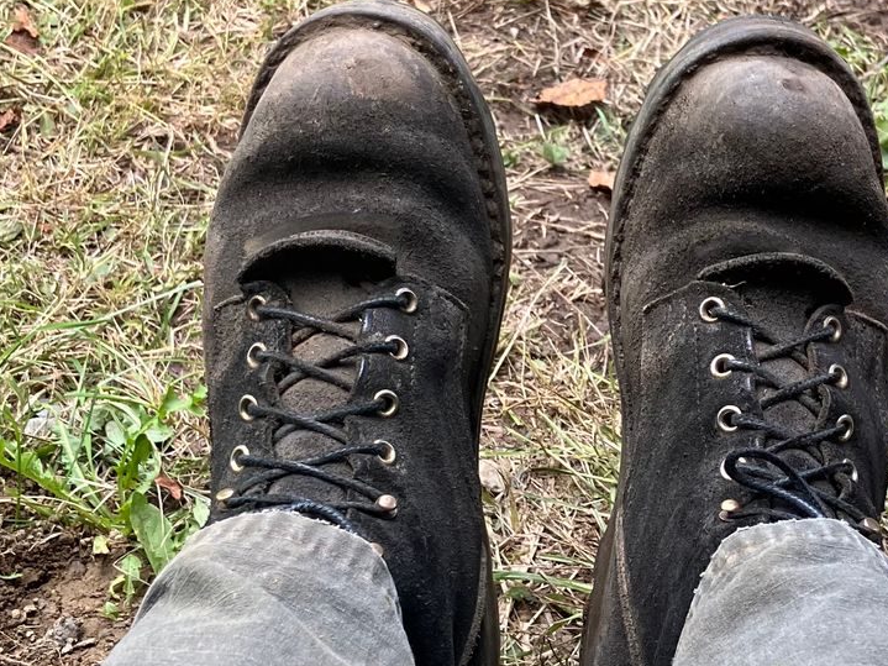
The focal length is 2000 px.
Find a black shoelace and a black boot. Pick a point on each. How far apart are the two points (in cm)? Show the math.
Black shoelace: at (329, 420), depth ≈ 68.6 cm
Black boot: at (369, 335), depth ≈ 70.7 cm
Gap in the image plane ≈ 3.2 cm
Depth gap = 70.7 - 68.6 = 2.1 cm
Straight-line distance = √(gap in the image plane² + depth gap²) = √(3.2² + 2.1²) = 3.8 cm
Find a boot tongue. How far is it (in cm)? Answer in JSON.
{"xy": [322, 298], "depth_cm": 72.6}
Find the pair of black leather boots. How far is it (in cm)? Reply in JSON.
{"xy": [425, 310], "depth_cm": 72.2}
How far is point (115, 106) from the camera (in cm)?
83.6
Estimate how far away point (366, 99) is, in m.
0.75
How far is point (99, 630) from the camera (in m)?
0.73
